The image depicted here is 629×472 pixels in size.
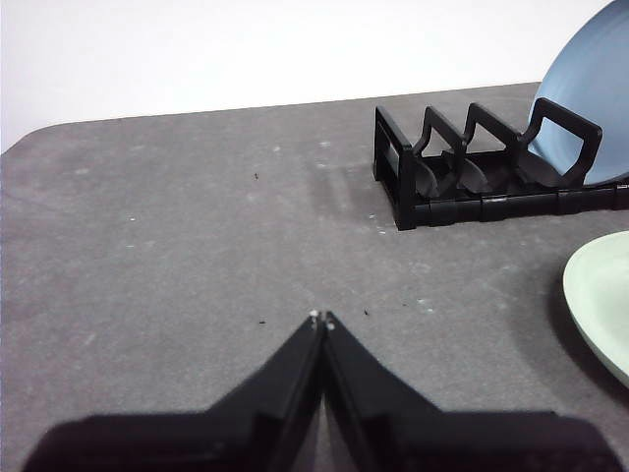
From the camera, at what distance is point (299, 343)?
0.352 feet

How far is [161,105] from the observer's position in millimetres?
714

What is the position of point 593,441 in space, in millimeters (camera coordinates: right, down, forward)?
(32, 24, 53)

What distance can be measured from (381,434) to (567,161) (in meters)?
0.458

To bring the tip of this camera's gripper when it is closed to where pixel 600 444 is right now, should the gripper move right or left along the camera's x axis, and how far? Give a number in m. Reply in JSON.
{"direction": "right", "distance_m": 0.033}

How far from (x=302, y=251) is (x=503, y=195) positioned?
190 millimetres

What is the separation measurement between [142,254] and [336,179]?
0.218m

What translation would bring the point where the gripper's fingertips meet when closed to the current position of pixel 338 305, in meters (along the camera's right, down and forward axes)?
(0.012, 0.022, 0.187)

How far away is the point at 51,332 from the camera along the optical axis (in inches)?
12.13

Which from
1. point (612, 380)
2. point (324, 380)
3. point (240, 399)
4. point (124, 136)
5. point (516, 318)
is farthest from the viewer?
point (124, 136)

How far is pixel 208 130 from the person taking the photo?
0.646 m

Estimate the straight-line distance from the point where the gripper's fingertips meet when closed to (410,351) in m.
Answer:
0.165

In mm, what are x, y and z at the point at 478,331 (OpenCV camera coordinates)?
(102, 62, 293)

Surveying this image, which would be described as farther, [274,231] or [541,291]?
[274,231]

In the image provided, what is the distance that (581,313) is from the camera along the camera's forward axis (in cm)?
27.2

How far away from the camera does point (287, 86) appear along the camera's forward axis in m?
0.730

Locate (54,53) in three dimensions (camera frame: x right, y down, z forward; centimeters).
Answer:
(-39.0, -26.8, 65.4)

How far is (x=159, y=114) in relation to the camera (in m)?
0.720

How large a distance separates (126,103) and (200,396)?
23.15 inches

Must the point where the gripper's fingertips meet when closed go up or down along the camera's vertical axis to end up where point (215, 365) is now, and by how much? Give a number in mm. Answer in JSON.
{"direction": "down", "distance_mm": 53}

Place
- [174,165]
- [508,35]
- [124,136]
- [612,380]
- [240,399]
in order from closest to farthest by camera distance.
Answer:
1. [240,399]
2. [612,380]
3. [174,165]
4. [124,136]
5. [508,35]

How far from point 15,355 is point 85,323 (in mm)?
44

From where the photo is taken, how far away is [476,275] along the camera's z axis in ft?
1.120

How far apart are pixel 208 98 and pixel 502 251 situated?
53.7 centimetres

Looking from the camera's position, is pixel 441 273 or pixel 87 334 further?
pixel 441 273

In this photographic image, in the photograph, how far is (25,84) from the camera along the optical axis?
2.187ft
